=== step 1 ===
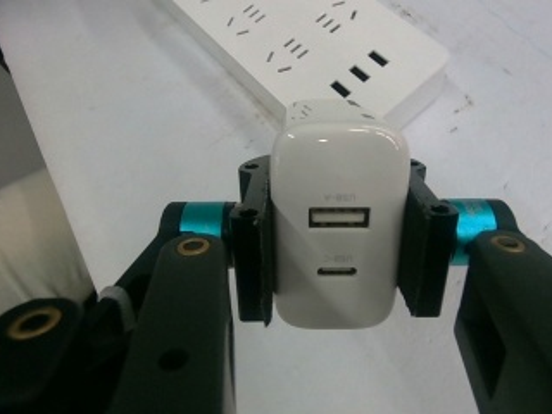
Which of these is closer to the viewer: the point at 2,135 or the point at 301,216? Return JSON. {"result": "point at 301,216"}
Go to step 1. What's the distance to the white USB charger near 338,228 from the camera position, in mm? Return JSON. {"result_mm": 95}
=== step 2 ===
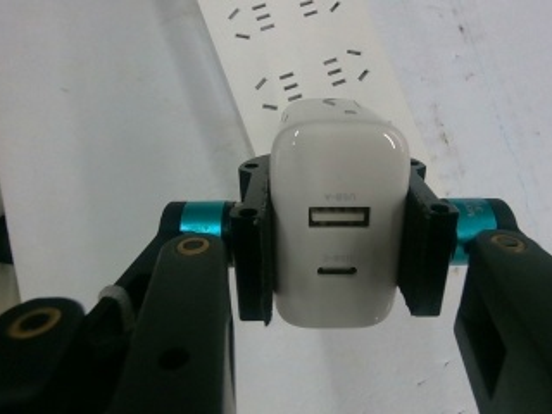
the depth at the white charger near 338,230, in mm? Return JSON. {"result_mm": 94}
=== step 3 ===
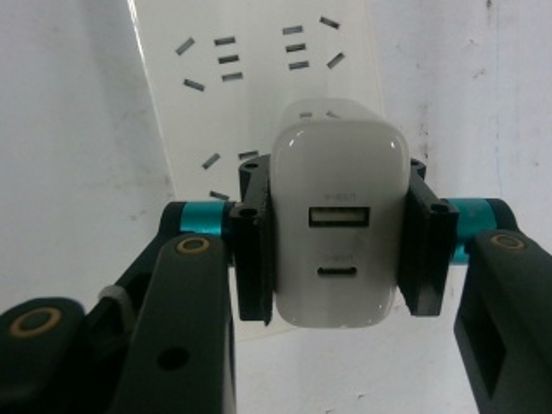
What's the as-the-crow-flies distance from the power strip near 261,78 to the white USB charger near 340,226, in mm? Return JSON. {"result_mm": 73}
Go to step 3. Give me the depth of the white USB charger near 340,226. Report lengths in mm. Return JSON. {"result_mm": 95}
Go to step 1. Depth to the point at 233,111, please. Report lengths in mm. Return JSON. {"result_mm": 250}
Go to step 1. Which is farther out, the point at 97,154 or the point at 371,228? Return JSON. {"result": "point at 97,154"}
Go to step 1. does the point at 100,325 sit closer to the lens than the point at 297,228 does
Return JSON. {"result": true}
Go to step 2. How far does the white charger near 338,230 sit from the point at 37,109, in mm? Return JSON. {"result_mm": 215}
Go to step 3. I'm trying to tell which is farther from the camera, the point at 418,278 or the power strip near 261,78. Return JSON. {"result": "power strip near 261,78"}
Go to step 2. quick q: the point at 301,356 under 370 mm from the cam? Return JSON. {"result": true}
